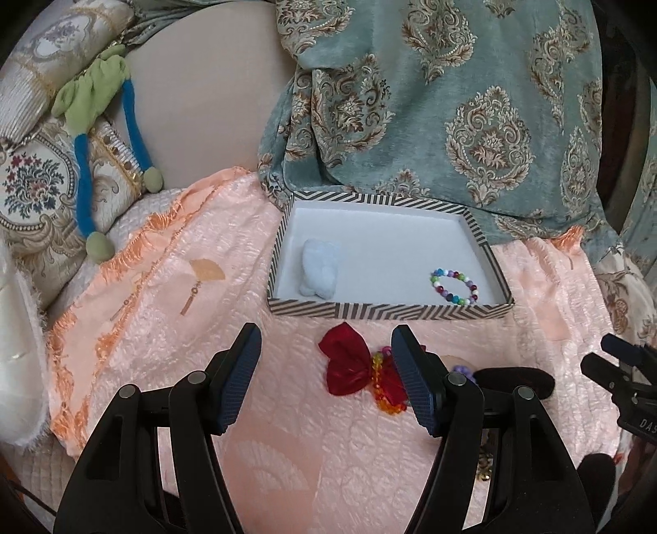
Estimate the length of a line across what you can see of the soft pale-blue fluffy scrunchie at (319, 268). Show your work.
Real size ~ 4.6 cm
Opposite edges: (301, 268), (338, 270)
Size in pixels = sqrt((338 - 301)**2 + (270 - 268)**2) = 37 px
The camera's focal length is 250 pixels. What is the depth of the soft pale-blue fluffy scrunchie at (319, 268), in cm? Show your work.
Distance from the camera = focal length * real size / size in pixels = 250 * 4.6 / 37 = 31.1 cm
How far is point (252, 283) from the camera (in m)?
0.310
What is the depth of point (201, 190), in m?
0.498
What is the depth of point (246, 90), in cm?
43.7
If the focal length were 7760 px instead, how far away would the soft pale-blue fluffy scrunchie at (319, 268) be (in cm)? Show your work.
Distance from the camera = focal length * real size / size in pixels = 7760 * 4.6 / 37 = 964.8 cm
